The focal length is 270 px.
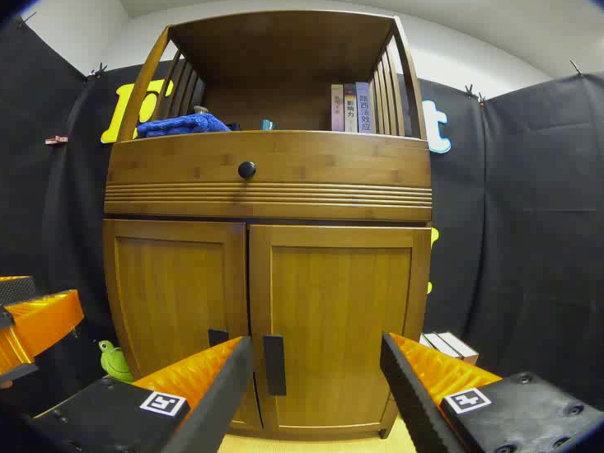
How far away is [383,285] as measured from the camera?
37.2 cm

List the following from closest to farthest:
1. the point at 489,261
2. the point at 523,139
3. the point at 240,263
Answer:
the point at 240,263
the point at 523,139
the point at 489,261

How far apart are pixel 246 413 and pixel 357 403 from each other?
21.2 cm

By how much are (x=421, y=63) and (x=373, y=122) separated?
0.826m

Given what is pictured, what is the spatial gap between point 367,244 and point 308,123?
1.756 feet

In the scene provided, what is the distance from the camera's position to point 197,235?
371mm

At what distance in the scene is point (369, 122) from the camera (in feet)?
1.931

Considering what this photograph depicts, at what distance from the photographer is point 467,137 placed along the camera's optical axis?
0.954 meters

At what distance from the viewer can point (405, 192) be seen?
37.2 centimetres

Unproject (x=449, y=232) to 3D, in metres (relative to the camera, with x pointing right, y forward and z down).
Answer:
(0.604, 0.959, 0.032)

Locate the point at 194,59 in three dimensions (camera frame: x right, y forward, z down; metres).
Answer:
(-0.322, 0.577, -0.549)

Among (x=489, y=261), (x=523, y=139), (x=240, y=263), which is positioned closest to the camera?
(x=240, y=263)

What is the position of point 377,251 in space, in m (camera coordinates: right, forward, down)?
(0.111, 0.372, 0.042)

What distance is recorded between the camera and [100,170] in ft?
2.448

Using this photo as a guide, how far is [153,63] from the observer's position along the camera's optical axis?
41.6cm

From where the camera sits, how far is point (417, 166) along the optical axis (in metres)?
0.374

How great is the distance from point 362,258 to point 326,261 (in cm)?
5.3

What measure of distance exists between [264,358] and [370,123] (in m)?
0.612

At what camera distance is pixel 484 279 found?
94.6cm

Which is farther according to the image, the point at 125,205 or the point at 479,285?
the point at 479,285

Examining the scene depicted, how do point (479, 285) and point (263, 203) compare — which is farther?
point (479, 285)

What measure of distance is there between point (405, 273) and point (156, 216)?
1.327 ft
